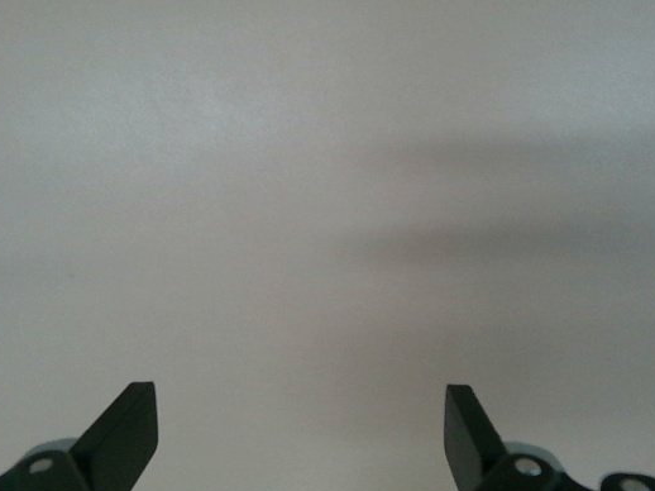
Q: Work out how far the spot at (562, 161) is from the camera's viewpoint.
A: The camera is 491 mm from the spot at (562, 161).
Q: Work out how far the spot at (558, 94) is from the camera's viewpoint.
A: The camera is 476 mm from the spot at (558, 94).
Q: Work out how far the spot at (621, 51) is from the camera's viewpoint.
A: The camera is 464 mm from the spot at (621, 51).
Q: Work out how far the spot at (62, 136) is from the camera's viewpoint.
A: The camera is 512 mm from the spot at (62, 136).
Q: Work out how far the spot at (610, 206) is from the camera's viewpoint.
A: The camera is 501 mm from the spot at (610, 206).
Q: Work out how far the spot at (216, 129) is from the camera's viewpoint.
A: The camera is 502 mm from the spot at (216, 129).
